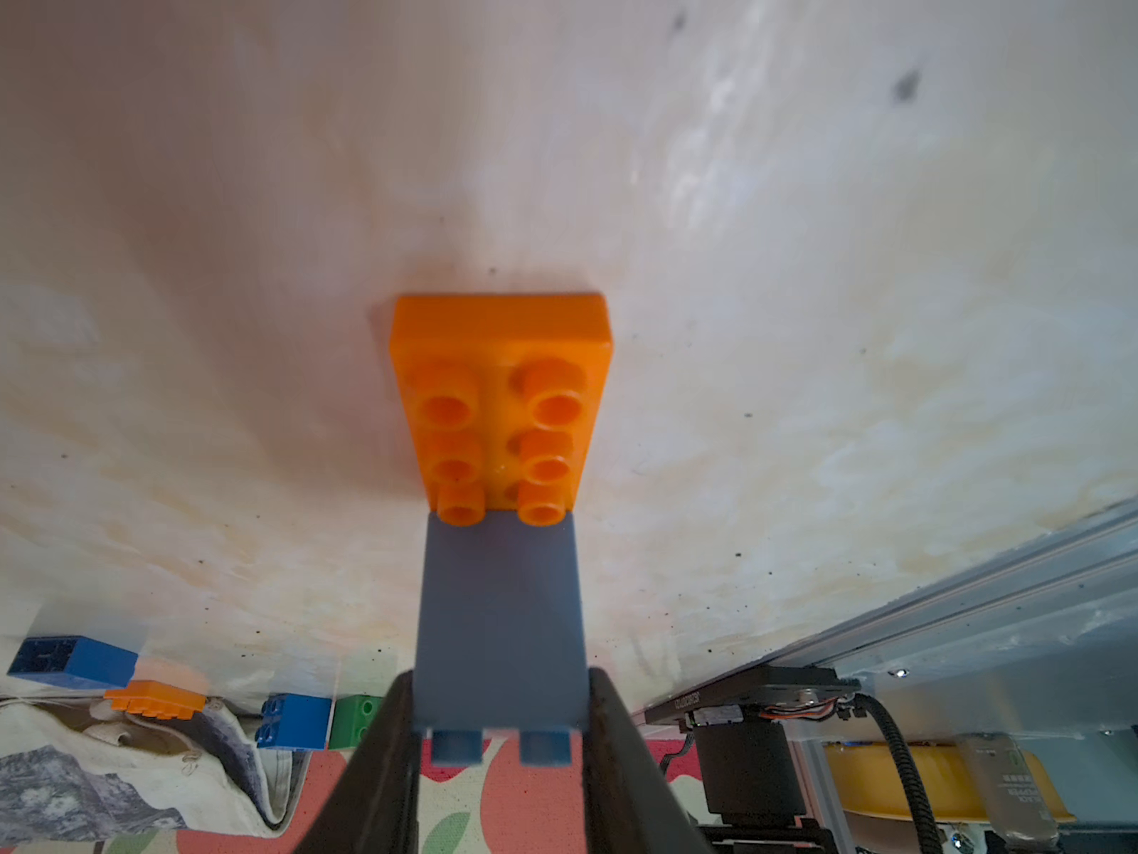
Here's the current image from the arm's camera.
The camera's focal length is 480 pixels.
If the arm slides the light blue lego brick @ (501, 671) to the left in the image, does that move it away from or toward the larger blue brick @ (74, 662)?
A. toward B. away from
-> A. toward
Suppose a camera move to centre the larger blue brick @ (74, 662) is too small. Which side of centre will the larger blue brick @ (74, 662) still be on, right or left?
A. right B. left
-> B. left
